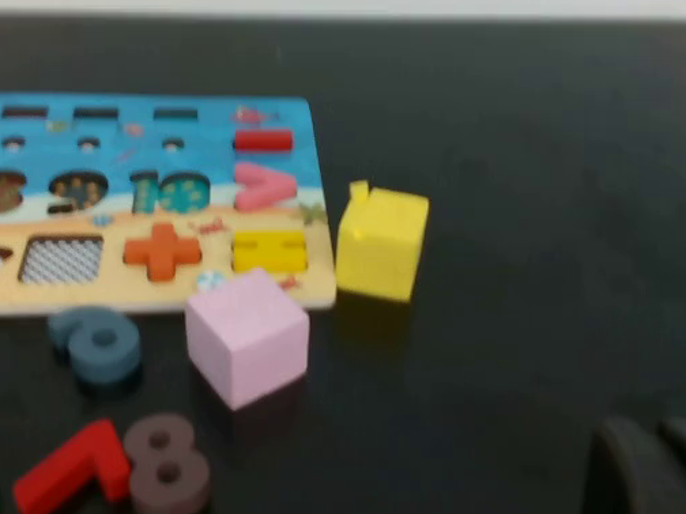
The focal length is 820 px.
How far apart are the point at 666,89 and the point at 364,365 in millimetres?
312

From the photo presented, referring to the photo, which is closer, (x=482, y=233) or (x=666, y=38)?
(x=482, y=233)

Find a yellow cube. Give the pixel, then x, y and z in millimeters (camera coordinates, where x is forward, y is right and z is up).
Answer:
(383,242), at (322, 16, 6)

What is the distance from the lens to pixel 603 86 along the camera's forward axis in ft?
1.65

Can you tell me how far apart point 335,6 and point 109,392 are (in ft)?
1.31

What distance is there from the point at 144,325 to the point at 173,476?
7.6 centimetres

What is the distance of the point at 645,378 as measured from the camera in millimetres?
310

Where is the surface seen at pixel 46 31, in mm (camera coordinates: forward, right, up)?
(515, -187, 142)

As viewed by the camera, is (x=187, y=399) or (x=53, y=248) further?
(x=53, y=248)

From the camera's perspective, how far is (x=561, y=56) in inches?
20.80

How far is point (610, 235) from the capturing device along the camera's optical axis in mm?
382

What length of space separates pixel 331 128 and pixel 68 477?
251 mm

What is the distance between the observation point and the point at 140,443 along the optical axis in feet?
0.82

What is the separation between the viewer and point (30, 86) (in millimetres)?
455

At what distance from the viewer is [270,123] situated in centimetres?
43.5

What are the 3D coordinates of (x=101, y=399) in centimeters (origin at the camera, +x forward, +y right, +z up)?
(27.7, -8.2, -4.8)

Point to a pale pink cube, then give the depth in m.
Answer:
(248, 333), 0.269 m

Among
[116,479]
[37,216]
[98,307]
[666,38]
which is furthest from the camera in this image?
[666,38]

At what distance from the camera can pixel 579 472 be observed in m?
0.27
